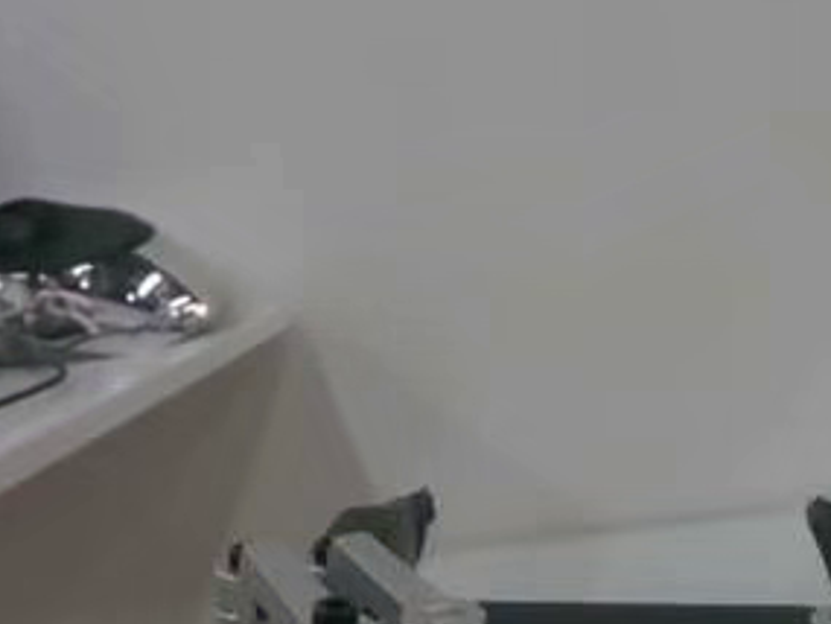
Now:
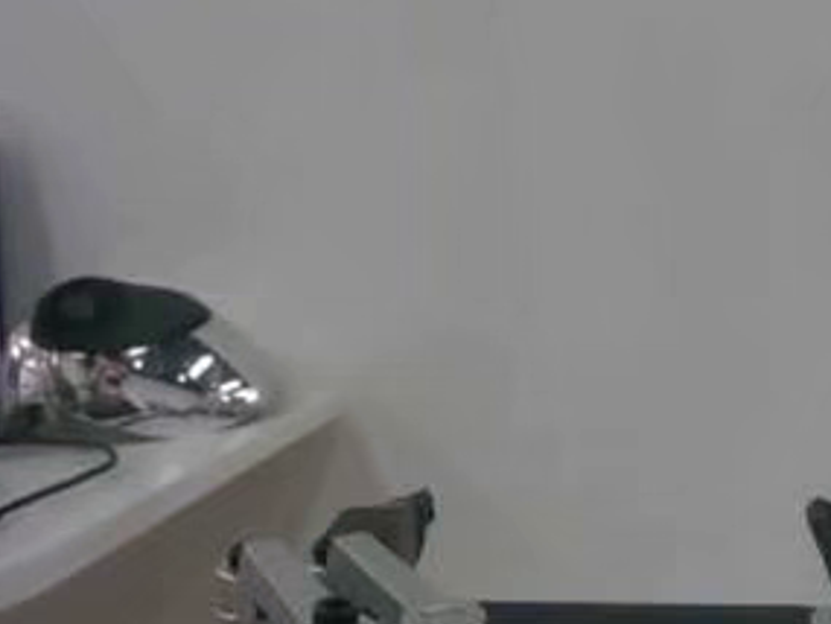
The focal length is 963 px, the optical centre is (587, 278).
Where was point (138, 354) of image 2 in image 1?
[82, 273]
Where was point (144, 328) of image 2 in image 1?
[85, 246]
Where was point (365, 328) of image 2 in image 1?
[312, 240]
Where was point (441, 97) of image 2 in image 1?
[376, 4]
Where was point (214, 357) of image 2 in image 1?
[161, 274]
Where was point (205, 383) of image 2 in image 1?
[154, 300]
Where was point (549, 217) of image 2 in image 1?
[490, 122]
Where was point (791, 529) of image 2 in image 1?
[737, 418]
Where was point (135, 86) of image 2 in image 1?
[60, 2]
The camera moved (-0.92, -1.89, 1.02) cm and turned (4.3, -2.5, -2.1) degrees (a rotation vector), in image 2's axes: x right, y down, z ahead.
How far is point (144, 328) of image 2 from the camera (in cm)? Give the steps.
In image 1: (85, 246)
Lens distortion: small
Corrected for the turn = (85, 246) rotated by (-4.3, 2.5, 2.1) degrees = (138, 301)
Shift in y = 301 − 328 = -27 px
Pixels from centre = 301 − 278 = 23 px
Depth = (focal length × move down − pixels from centre × move ahead) / shift = (963 × (-1.89) − 23 × 1.02) / (-27) = (-1820.07 − 23.46) / (-27) = -1843.53 / (-27) = 68.3 cm
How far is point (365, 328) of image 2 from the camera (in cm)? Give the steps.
In image 1: (312, 240)
Lens distortion: small
Corrected for the turn = (312, 240) rotated by (-4.3, 2.5, 2.1) degrees = (357, 303)
Shift in y = 303 − 328 = -25 px
Pixels from centre = 303 − 278 = 25 px
Depth = (focal length × move down − pixels from centre × move ahead) / shift = (963 × (-1.89) − 25 × 1.02) / (-25) = (-1820.07 − 25.5) / (-25) = -1845.57 / (-25) = 73.8 cm
